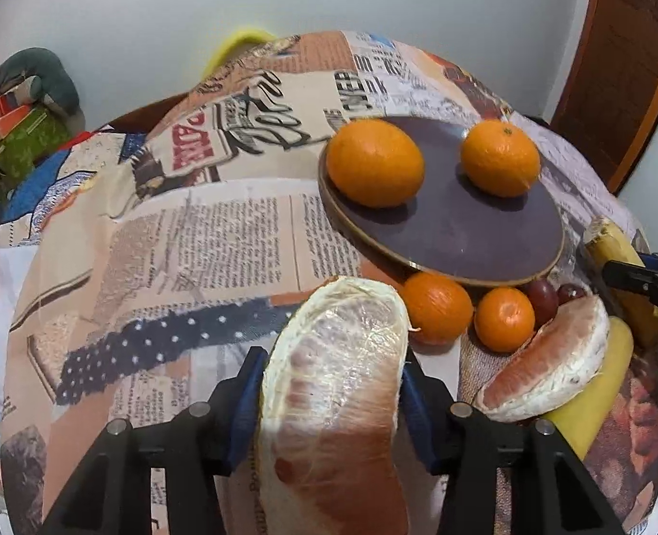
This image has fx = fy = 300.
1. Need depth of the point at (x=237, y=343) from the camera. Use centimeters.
about 12.8 cm
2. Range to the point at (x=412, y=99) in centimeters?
about 39.0 cm
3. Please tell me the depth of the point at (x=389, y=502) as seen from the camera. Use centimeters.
about 7.1 cm
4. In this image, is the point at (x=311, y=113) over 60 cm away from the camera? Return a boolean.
false
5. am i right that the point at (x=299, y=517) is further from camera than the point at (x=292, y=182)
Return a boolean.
false
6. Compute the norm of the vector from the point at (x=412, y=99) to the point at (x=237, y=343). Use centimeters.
about 42.9 cm
